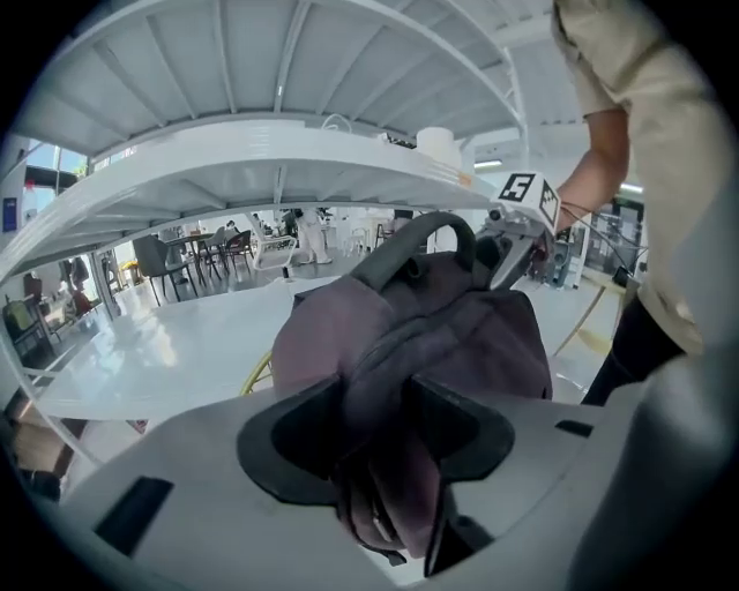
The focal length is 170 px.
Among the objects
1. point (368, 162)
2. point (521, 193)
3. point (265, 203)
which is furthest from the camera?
point (265, 203)

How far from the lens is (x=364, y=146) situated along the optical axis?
223mm

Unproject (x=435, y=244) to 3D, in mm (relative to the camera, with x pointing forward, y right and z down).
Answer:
(1192, 450, -359)

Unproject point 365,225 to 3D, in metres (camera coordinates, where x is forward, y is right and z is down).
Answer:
(3.466, -0.167, -1.415)

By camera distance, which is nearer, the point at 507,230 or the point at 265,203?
the point at 507,230

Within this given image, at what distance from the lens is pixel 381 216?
318.4cm

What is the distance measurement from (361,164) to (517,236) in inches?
9.90

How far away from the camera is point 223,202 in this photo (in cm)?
49.3

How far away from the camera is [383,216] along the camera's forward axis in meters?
3.139

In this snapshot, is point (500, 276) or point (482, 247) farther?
point (482, 247)

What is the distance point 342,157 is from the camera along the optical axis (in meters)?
0.216

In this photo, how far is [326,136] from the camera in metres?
0.193

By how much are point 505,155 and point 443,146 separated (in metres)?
5.041

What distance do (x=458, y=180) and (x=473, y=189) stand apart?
70mm

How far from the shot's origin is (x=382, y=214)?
3.148 metres

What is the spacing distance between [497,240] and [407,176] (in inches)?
8.09

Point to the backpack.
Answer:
[426,334]

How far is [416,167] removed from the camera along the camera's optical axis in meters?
0.281
